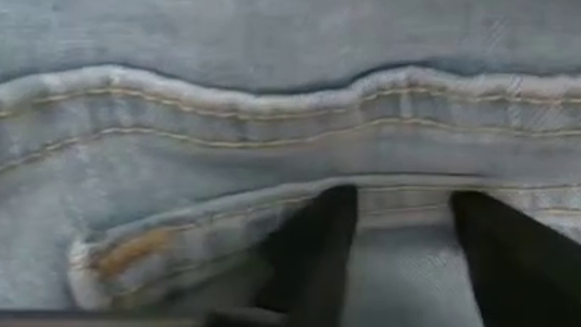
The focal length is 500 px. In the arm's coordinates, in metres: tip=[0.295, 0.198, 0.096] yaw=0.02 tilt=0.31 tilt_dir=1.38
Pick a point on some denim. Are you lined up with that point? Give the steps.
Denim: pixel (190, 34)
Where the gripper would land: (402, 208)
Gap right in the picture ≈ -0.040 m
Gap up in the picture ≈ 0.035 m
Picture right, in the arm's axes = (cos(yaw), sin(yaw)) = (cos(0.02), sin(0.02)) = (1.000, 0.020)
Picture up, in the arm's axes = (-sin(yaw), cos(yaw)) = (-0.020, 1.000)
Move = gap right × picture right + gap up × picture up = -0.040 × (1.000, 0.020) + 0.035 × (-0.020, 1.000) = (-0.041, 0.034) m
Goal = tip + move = (0.295, 0.198) + (-0.041, 0.034) = (0.254, 0.232) m
Distance to move = √((-0.041)² + 0.034²) = 0.053 m
Lined up (within 0.02 m)? 0.053 ≥ 0.02, so no
